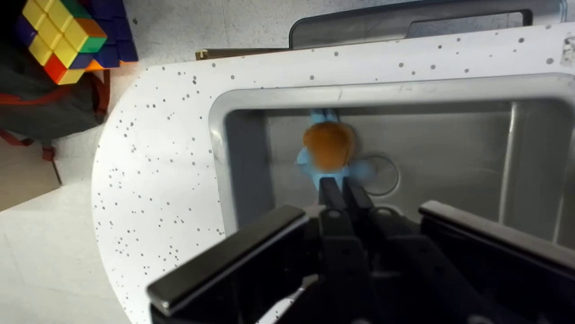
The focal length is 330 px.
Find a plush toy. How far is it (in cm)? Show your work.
Location: (326, 153)
Edge pixels: (300, 167), (354, 136)
Size in pixels = √((354 - 300)² + (167 - 136)²) = 62 px
Physical size ≈ 5.5 cm
Depth = focal length · physical size / size in pixels = 330 · 5.5 / 62 = 29.3 cm
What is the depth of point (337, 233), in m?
0.11
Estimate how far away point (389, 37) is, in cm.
30.3
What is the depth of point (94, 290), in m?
1.34
